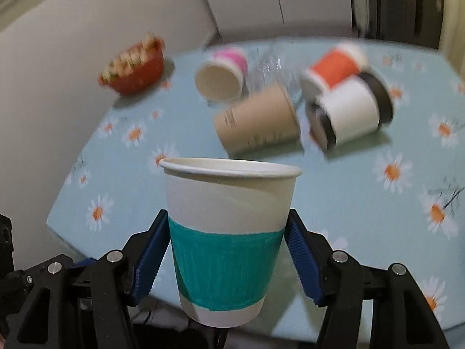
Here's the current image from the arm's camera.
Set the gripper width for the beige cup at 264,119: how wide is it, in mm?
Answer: Around 56 mm, I'd say.
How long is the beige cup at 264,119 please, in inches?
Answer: It's about 3 in long.
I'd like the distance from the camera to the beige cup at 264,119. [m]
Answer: Roughly 0.22 m.
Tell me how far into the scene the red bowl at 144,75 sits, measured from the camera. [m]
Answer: The depth is 0.42 m.
